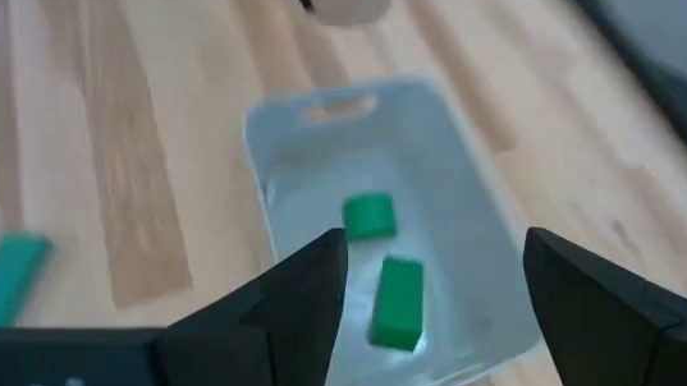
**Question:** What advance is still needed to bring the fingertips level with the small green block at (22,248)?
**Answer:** 12.6 cm.

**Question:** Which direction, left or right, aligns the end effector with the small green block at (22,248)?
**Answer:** Left.

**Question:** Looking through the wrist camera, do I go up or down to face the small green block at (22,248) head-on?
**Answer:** Down.

